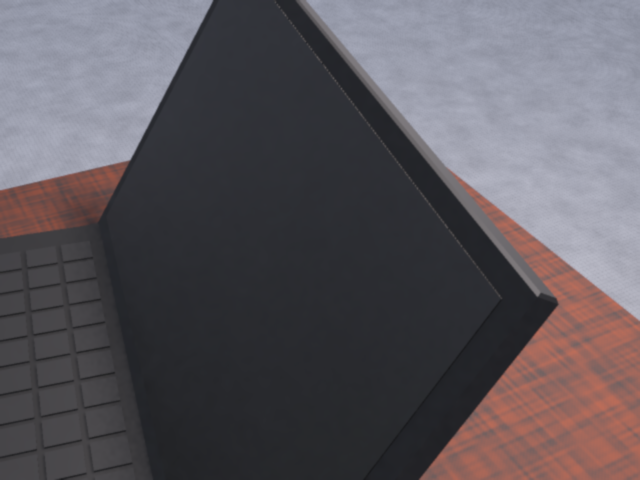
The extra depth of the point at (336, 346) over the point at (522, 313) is 6.2 centimeters.
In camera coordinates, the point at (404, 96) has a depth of 205.1 centimeters.
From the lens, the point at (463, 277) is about 24.6 centimeters away.
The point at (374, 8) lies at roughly 249.8 centimeters from the camera.
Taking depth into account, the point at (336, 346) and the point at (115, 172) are 34.5 centimeters apart.
